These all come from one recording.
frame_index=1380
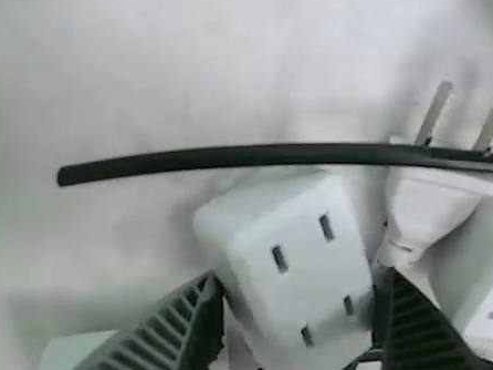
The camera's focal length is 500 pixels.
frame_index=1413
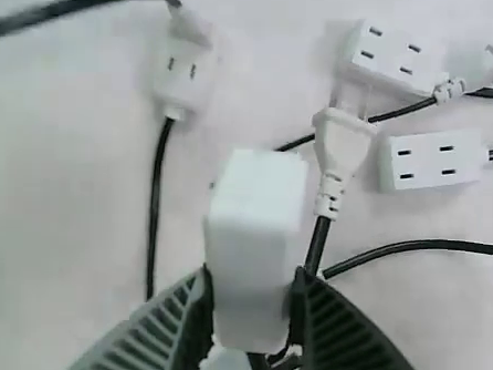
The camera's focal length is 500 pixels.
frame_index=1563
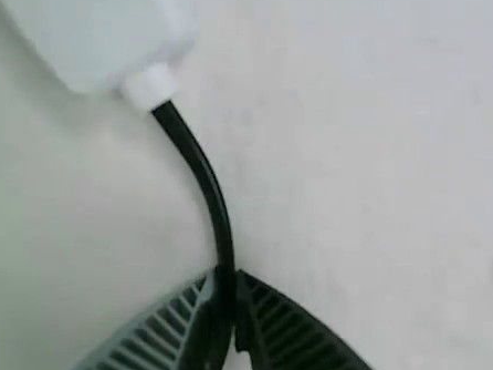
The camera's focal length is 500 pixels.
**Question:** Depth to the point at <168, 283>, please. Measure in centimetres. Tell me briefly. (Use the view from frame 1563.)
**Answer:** 12.5 cm from the camera.

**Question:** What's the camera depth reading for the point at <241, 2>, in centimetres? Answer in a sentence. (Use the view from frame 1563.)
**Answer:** It's about 11.1 cm away.

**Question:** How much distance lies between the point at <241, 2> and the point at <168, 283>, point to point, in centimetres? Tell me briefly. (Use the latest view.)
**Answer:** Looks like 6.8 cm.

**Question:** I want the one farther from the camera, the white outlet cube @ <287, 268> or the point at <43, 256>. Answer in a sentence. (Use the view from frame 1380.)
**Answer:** My answer is the point at <43, 256>.

